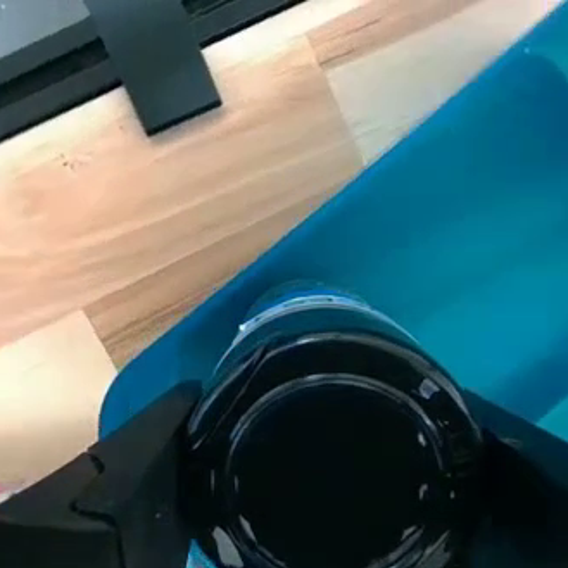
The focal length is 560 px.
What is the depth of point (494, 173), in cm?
18.7
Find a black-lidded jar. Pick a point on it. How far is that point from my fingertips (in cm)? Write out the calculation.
Where the fingertips would meet: pixel (326, 408), depth ≈ 10.9 cm
Black-lidded jar: pixel (330, 473), depth ≈ 7.9 cm
Forward = object depth - fingertip depth = 7.9 - 10.9 = -3.0 cm
Right of the fingertips ≈ -0.2 cm
Down from the fingertips ≈ 0.4 cm
Distance = √(forward² + right² + down²) = √((-3.0)² + (-0.2)² + 0.4²) = 3.0 cm
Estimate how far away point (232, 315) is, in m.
0.178
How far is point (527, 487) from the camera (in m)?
0.072
